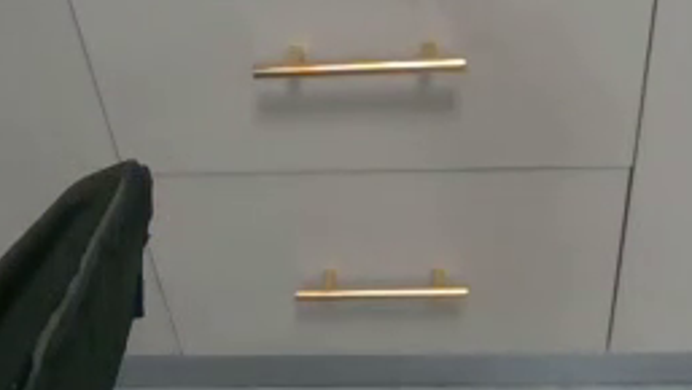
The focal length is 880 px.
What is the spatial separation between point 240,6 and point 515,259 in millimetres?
325

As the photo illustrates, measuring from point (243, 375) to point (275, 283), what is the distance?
19.8 cm

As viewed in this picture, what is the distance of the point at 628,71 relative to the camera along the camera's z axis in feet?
2.130

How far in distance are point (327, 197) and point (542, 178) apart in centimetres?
17.8

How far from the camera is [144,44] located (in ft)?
2.161

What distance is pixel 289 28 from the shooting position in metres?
0.643

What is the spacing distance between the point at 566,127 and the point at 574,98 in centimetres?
2.8

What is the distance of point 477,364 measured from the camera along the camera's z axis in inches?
36.37

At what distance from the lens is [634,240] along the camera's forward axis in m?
0.755

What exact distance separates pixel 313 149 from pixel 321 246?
4.12 inches

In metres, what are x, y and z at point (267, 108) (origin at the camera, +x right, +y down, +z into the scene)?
(-0.058, -0.066, 0.688)

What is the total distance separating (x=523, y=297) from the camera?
2.639 ft

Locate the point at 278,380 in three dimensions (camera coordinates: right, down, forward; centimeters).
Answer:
(-7.1, 20.1, 96.3)

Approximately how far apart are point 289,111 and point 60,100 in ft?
0.568

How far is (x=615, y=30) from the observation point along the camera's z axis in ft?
2.064

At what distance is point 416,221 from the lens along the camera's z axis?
752 millimetres

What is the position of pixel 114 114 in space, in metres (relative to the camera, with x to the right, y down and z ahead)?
(-0.176, -0.062, 0.701)

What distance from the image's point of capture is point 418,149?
2.311ft
